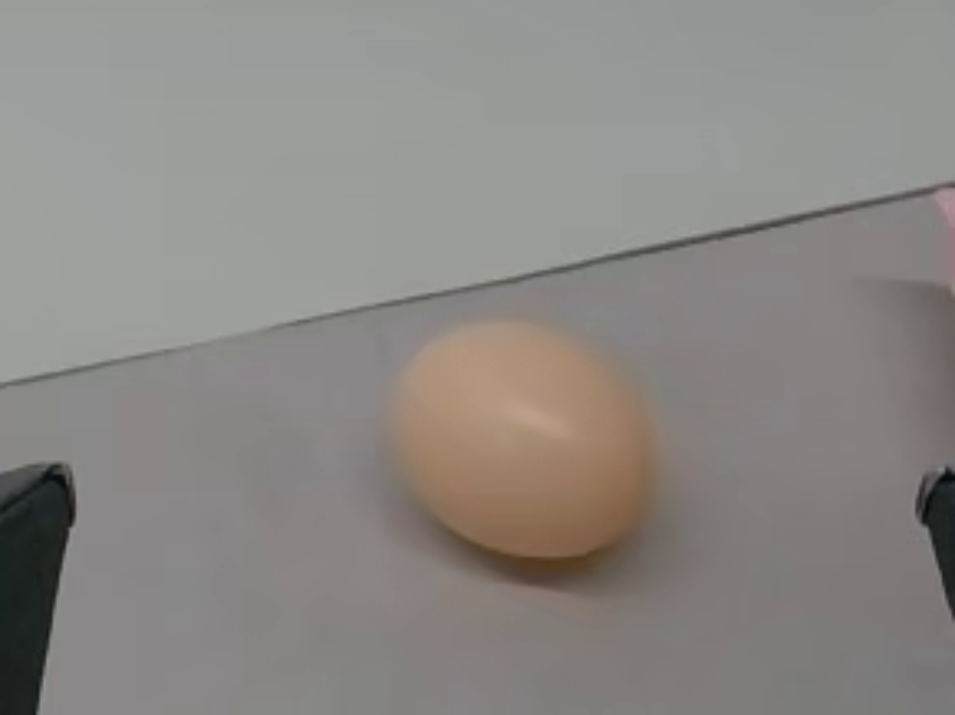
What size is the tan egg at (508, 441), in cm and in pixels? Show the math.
Physical size: about 4.5 cm
Edge pixels: (393, 441), (653, 441)
Size in the image = 653 - 393 = 260 px
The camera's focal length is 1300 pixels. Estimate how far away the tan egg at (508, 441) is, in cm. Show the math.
Depth = focal length * physical size / size in the image = 1300 * 4.5 / 260 = 22.5 cm
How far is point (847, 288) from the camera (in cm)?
29.0
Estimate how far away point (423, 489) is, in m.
0.228
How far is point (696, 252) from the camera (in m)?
0.301
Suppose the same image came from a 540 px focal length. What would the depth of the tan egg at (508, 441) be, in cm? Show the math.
Depth = focal length * physical size / size in the image = 540 * 4.5 / 260 = 9.3 cm
